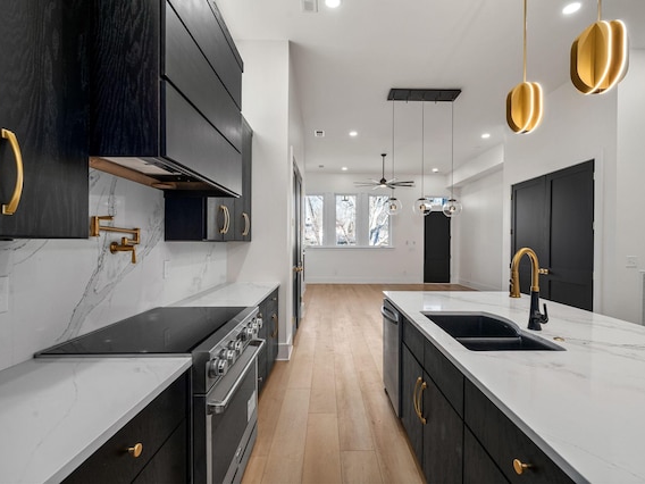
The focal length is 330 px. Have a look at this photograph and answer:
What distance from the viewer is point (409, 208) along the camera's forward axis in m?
9.60

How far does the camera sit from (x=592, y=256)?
3719 millimetres

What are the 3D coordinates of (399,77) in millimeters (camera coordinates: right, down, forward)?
(975, -2076, 4179)

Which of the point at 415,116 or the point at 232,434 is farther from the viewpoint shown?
the point at 415,116

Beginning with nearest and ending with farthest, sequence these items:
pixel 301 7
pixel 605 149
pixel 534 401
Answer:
pixel 534 401 < pixel 301 7 < pixel 605 149

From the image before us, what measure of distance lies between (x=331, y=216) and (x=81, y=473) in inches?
352

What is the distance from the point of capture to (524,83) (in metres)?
1.85

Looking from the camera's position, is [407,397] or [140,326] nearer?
[140,326]

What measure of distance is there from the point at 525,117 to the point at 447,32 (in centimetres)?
193

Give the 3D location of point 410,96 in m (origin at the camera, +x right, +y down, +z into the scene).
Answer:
(1.24, -2.05, 4.64)

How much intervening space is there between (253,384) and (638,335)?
6.39 feet

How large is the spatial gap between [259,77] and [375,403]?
130 inches

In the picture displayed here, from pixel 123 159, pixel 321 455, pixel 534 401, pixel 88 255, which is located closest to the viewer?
pixel 534 401

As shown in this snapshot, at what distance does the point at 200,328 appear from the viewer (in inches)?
64.8

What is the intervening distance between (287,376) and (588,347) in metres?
2.50

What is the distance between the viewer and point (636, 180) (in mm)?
3400

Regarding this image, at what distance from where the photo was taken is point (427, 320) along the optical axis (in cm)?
174

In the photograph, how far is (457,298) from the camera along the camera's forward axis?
2343 millimetres

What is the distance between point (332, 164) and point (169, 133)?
773cm

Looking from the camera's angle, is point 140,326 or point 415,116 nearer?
point 140,326

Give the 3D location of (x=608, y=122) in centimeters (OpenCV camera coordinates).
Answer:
(312, -131, 352)

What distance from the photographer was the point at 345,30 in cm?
323

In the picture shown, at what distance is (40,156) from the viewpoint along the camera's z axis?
89 cm
